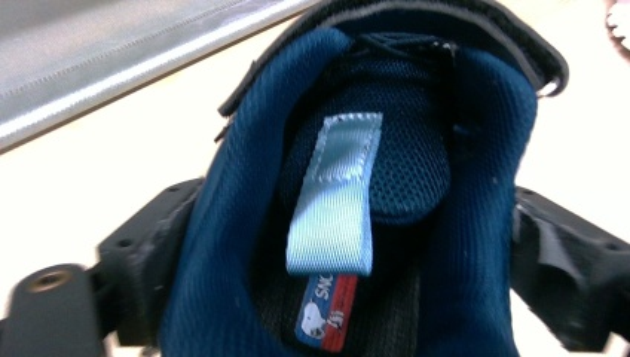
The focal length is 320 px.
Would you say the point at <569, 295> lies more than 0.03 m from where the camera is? Yes.
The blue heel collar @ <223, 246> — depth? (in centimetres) 7.0 cm.
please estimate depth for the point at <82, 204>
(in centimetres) 14.2 cm.
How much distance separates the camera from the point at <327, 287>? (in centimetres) 7.9 cm.
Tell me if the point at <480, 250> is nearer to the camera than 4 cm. No.
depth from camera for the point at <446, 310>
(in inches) 2.7 in.
